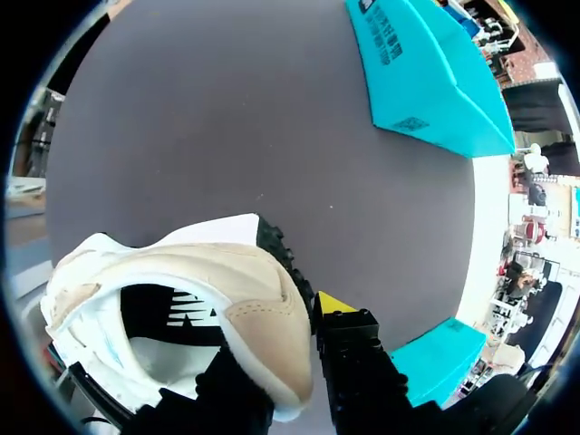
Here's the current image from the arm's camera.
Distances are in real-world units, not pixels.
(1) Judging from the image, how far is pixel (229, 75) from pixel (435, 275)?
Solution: Straight line: 47 centimetres.
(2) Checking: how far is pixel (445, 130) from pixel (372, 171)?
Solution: Looks like 14 centimetres.
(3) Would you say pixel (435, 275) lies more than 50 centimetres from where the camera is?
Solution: No.
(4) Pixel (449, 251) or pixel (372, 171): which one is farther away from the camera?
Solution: That would be pixel (449, 251).
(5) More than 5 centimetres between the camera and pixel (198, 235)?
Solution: Yes.
